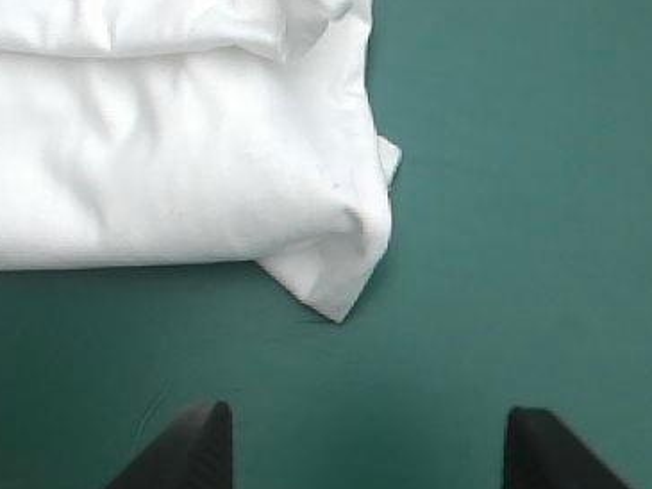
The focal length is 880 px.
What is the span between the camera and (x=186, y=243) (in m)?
0.324

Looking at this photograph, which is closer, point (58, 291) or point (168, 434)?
point (168, 434)

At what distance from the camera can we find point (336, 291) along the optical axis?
32.4cm

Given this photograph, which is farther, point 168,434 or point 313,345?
point 313,345

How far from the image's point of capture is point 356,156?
1.052 feet

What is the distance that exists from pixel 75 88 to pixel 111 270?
0.072 metres

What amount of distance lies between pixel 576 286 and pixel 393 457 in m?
0.093

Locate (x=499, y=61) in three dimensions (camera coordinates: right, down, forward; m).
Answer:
(0.069, -0.073, 0.348)

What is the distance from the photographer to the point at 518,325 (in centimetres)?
32.8

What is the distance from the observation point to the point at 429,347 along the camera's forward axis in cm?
32.7

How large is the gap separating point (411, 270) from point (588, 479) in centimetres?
23.8

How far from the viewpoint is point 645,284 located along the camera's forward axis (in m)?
0.329

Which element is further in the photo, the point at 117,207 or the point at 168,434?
the point at 117,207

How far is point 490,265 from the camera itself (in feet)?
1.091

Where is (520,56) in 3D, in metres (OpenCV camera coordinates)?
(0.077, -0.075, 0.348)

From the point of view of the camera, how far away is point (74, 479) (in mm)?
323

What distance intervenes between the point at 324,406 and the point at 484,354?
62 mm

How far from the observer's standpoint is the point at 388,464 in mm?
320

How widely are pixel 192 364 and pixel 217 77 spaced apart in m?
0.108

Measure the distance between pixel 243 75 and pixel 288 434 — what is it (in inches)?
5.26

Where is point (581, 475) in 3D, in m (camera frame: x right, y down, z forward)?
(0.028, 0.026, 0.097)
